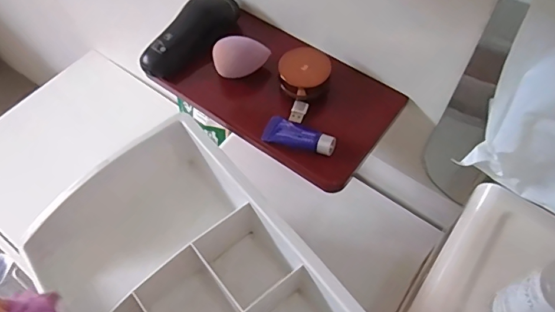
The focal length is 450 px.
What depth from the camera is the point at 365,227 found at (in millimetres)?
623

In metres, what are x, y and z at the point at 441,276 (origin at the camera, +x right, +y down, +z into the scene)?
(0.145, 0.107, 0.397)

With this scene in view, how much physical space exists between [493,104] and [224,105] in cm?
26.5

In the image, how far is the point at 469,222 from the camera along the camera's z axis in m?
0.427

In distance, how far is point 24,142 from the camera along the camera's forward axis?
38.78 inches

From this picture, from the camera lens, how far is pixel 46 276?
0.427 m

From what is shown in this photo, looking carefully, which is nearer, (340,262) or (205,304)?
(205,304)

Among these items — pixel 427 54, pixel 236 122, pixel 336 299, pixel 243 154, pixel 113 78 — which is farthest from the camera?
pixel 113 78

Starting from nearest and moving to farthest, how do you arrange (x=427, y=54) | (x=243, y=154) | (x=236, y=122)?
1. (x=427, y=54)
2. (x=236, y=122)
3. (x=243, y=154)

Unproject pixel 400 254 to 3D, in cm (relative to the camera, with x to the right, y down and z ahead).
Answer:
(16.1, 13.0, 59.1)

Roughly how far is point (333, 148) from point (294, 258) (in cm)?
10.5

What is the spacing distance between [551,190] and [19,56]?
73.29 inches

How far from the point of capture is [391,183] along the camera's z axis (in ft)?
2.205

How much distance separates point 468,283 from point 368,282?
0.219 meters

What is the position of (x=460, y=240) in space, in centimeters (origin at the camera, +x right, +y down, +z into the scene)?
(17.0, 7.9, 41.8)

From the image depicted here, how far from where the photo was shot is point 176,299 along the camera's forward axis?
1.365ft

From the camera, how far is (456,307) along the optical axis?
0.376m

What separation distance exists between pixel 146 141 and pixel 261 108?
133 millimetres

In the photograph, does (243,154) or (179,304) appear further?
(243,154)

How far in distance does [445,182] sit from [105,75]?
78.8cm

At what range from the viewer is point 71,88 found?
102.2 cm

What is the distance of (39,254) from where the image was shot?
1.407 ft

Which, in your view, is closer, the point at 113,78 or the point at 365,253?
the point at 365,253
